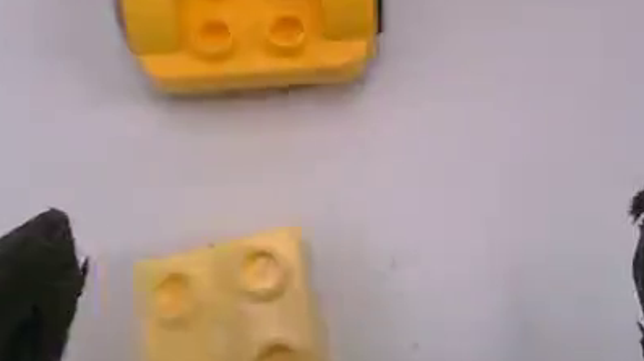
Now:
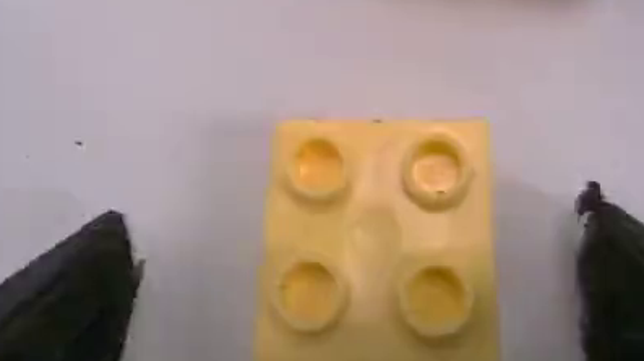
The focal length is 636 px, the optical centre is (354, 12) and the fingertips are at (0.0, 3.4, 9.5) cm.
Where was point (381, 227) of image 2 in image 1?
[229, 327]
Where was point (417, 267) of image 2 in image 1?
[260, 349]
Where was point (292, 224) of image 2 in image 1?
[164, 344]
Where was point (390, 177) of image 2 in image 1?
[228, 287]
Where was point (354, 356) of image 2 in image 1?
out of view
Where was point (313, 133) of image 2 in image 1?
[165, 270]
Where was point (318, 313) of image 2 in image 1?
out of view
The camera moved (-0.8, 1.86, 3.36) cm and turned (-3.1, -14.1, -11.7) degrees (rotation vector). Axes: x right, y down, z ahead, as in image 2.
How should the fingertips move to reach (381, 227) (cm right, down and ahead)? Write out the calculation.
Match in image 1: (229, 327)
Lens distortion: small
With the camera's turn undone = (229, 327) rotated by (3.1, 14.1, 11.7) degrees = (333, 263)
Shift in x = 333 - 381 = -48 px
Pixels from centre = 333 - 354 = -21 px
Depth = (focal length * move right - pixels from centre * move ahead) / shift = (636 * (-0.8) - (-21) * 3.36) / (-48) = (-508.8 - (-70.56)) / (-48) = -438.24 / (-48) = 9.1 cm
Right of the camera = (x - centre x) * depth / focal length = (381 - 354) * 9.1 / 636 = 0.4 cm
Down from the camera = (y - centre y) * depth / focal length = (227 - 12) * 9.1 / 636 = 3.1 cm
From the fingertips = (right, down, depth) - fingertips = (0.4, 3.1, 9.1) - (0.0, 3.4, 9.5) = (0.4, -0.3, -0.4) cm
Would closing now pinch that exact spot? yes
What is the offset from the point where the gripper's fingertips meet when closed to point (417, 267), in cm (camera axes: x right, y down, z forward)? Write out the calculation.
Match in image 1: (260, 349)
Lens distortion: small
With the camera's turn undone = (260, 349) rotated by (3.1, 14.1, 11.7) degrees = (357, 292)
Shift in x = 357 - 417 = -60 px
Pixels from centre = 357 - 354 = 3 px
Depth = (focal length * move right - pixels from centre * move ahead) / shift = (636 * (-0.8) - 3 * 3.36) / (-60) = (-508.8 - 10.08) / (-60) = -518.88 / (-60) = 8.6 cm
Right of the camera = (x - centre x) * depth / focal length = (417 - 354) * 8.6 / 636 = 0.9 cm
Down from the camera = (y - centre y) * depth / focal length = (267 - 12) * 8.6 / 636 = 3.4 cm
From the fingertips = (right, down, depth) - fingertips = (0.9, 3.4, 8.6) - (0.0, 3.4, 9.5) = (0.9, 0.0, -0.9) cm
Would closing now pinch that exact spot? yes
